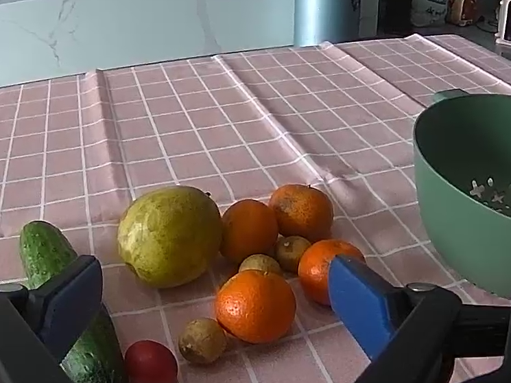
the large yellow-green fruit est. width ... 0.065 metres
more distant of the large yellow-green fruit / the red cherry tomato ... the large yellow-green fruit
